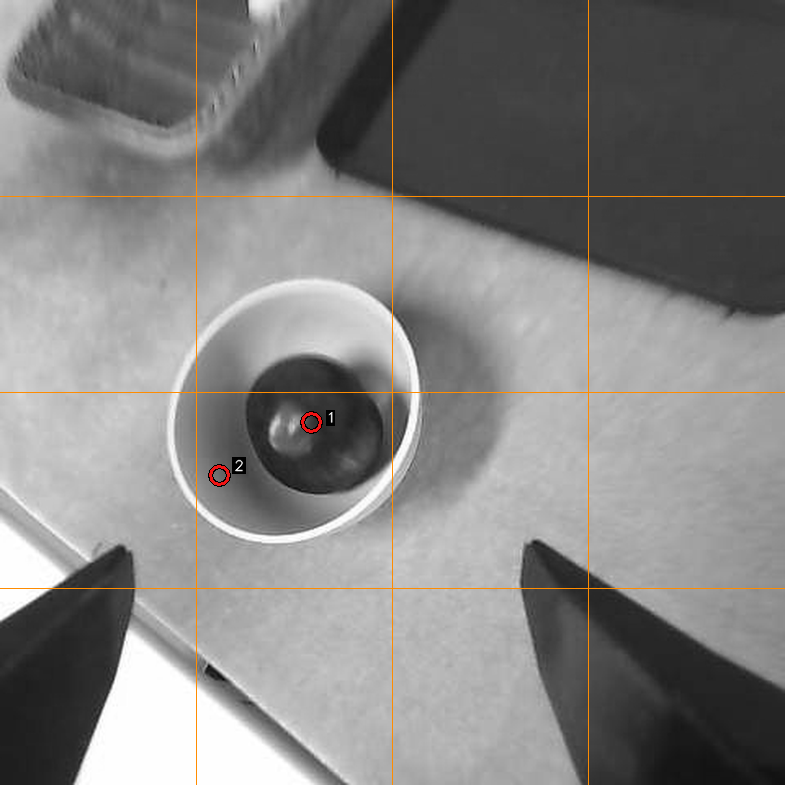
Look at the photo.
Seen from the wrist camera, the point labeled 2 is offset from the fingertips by 5.2 cm left.
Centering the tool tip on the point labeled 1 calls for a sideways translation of 0.7 cm left.
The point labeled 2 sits 35.1 cm from the camera.
